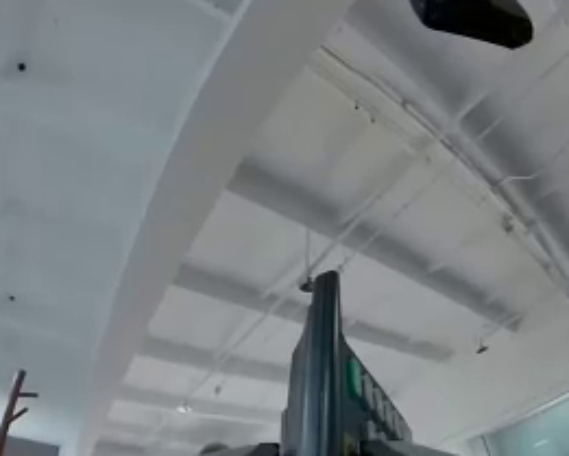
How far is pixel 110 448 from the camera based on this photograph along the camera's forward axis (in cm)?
582.7

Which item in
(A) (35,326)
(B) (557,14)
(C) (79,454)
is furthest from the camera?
(A) (35,326)

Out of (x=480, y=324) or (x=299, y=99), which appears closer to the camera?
(x=299, y=99)

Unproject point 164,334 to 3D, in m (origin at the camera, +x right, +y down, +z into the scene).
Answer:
(-1.661, 1.416, 4.243)

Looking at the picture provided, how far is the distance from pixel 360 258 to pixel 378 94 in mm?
1971

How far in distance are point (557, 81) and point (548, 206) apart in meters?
1.476

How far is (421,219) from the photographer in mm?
3269

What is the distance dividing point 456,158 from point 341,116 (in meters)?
0.960

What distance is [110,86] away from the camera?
2.271m

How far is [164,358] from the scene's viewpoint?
4.256 metres

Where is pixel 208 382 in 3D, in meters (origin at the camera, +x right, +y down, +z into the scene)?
(-1.290, 2.485, 4.952)

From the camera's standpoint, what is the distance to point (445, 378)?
17.614 ft

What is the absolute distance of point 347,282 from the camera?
12.853ft

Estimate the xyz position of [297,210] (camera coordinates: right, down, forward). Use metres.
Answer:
(0.116, -0.160, 3.002)

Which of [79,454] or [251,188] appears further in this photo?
[79,454]

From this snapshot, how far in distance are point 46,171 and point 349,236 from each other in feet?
9.458

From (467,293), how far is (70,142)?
4895mm

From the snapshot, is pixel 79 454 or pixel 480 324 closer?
pixel 79 454

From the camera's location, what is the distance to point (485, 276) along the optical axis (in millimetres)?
3980

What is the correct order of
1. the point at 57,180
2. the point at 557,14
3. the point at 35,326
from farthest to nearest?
the point at 35,326
the point at 57,180
the point at 557,14

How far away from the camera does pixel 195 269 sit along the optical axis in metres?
3.580

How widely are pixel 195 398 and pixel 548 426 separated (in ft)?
20.884

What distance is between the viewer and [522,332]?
4617 mm
